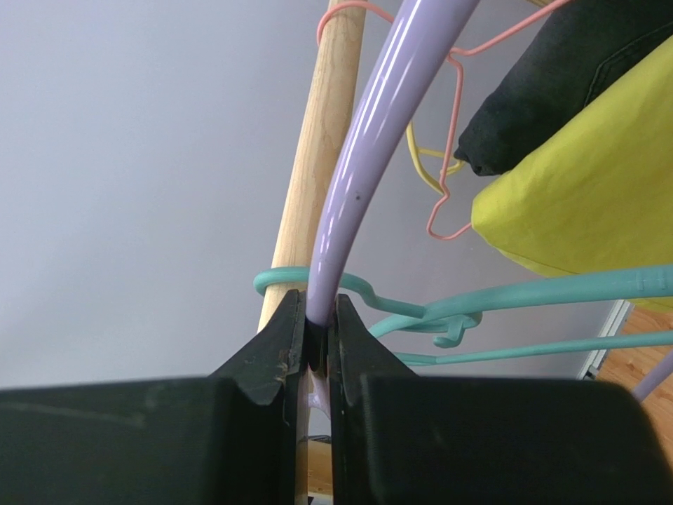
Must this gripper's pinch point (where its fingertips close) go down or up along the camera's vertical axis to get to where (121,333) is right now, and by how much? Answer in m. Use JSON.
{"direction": "down", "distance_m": 0.098}

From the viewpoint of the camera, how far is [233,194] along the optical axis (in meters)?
0.606

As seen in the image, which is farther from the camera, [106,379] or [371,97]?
[106,379]

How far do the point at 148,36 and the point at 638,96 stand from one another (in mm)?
516

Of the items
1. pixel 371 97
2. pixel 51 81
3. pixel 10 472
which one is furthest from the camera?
pixel 51 81

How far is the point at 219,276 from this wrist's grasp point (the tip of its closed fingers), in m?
0.509

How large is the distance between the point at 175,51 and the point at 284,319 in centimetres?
53.9

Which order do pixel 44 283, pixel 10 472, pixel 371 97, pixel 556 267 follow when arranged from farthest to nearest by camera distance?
1. pixel 44 283
2. pixel 556 267
3. pixel 371 97
4. pixel 10 472

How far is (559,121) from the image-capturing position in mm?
409

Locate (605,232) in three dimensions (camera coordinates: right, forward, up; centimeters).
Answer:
(23.9, 40.8, 1.8)

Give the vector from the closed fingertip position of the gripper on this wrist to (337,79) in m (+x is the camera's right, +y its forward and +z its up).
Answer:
(0.006, 0.118, 0.119)

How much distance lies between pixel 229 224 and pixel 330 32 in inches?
14.56

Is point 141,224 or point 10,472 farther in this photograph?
point 141,224

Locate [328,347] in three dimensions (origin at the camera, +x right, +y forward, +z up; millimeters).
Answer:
(-2, 106, -22)

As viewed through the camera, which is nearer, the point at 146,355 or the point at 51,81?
the point at 51,81

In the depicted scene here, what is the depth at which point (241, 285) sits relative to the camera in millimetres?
640

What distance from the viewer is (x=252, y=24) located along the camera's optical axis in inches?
21.84

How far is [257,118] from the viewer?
1.921 feet

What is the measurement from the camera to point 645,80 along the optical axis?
1.022 feet

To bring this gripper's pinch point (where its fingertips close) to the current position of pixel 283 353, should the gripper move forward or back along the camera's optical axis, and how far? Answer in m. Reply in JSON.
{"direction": "back", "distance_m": 0.056}

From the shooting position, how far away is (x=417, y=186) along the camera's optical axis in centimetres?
65.1

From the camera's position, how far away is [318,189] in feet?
0.744

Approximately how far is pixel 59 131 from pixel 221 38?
236 millimetres

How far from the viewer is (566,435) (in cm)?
3.2

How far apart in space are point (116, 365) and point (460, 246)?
534 mm

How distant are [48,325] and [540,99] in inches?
25.83

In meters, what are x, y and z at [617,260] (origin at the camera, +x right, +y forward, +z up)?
(0.265, 0.433, -0.008)
